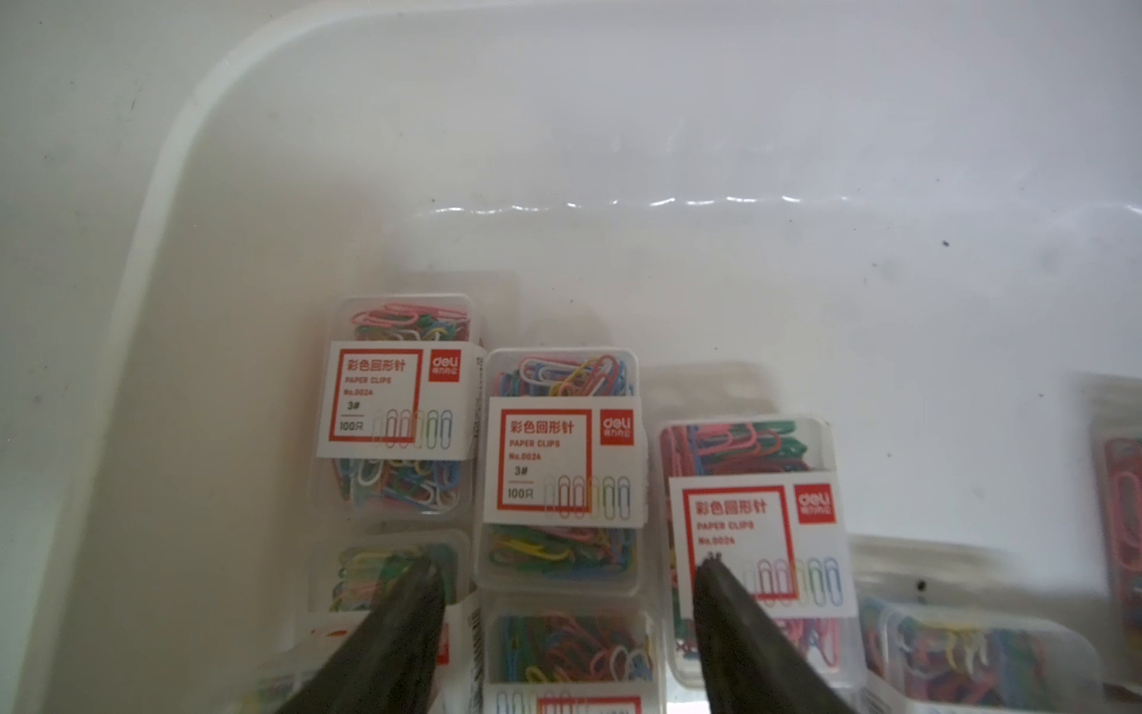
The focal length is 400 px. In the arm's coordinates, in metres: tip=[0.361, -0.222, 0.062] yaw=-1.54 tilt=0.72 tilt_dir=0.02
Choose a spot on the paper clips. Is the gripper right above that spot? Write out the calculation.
Paper clips: pixel (560, 470)
Going straight down, the gripper lands at: (569, 560)
Offset right in the image ≈ -0.003 m
Offset up in the image ≈ 0.024 m
Image right, in the arm's axes = (cos(yaw), sin(yaw)) = (cos(-1.54), sin(-1.54)) = (0.031, -1.000)
Image up, in the arm's axes = (-sin(yaw), cos(yaw)) = (1.000, 0.031)
Move = offset right * image right + offset up * image up = -0.003 * (0.031, -1.000) + 0.024 * (1.000, 0.031) = (0.024, 0.004) m
New position = tip + move = (0.361, -0.222) + (0.024, 0.004) = (0.385, -0.218) m
Distance to move = sqrt(0.024^2 + 0.004^2) = 0.024 m
Lined up (within 0.02 m)? 0.024 >= 0.02, so no
